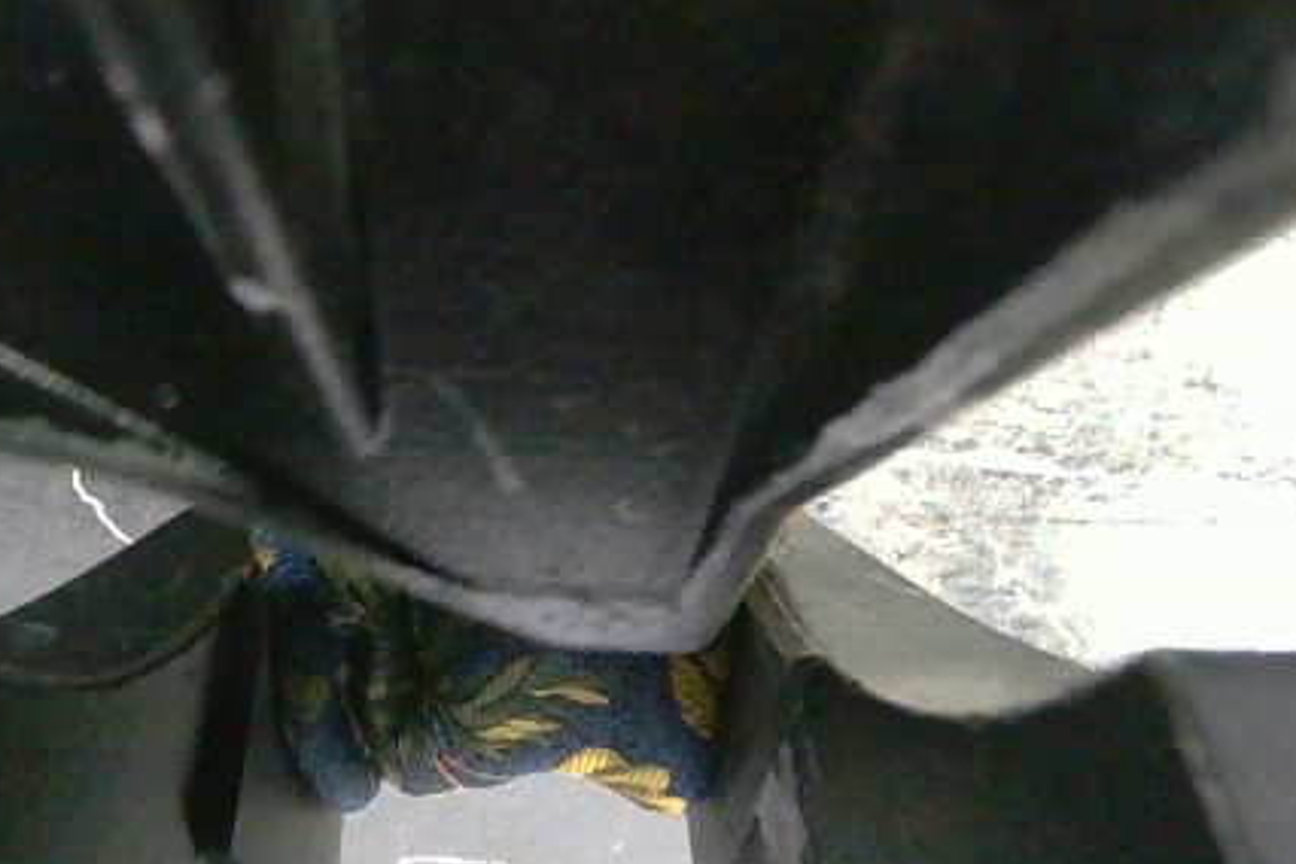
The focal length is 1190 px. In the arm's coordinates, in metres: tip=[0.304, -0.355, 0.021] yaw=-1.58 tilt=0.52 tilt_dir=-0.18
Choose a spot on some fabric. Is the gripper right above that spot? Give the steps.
Fabric: at (424, 701)
Where the gripper would land: (524, 426)
Gap right in the picture: about -0.013 m
Gap up in the picture: about -0.001 m
Picture right, in the arm's axes = (cos(yaw), sin(yaw)) = (cos(-1.58), sin(-1.58)) = (-0.009, -1.000)
Picture up, in the arm's axes = (-sin(yaw), cos(yaw)) = (1.000, -0.009)
Move = gap right * picture right + gap up * picture up = -0.013 * (-0.009, -1.000) + (-0.001) * (1.000, -0.009) = (-0.001, 0.013) m
Target = tip + move = (0.304, -0.355) + (-0.001, 0.013) = (0.303, -0.342) m
Distance to move = sqrt((-0.001)^2 + 0.013^2) = 0.013 m
Lined up (within 0.02 m)? 0.013 < 0.02, so yes
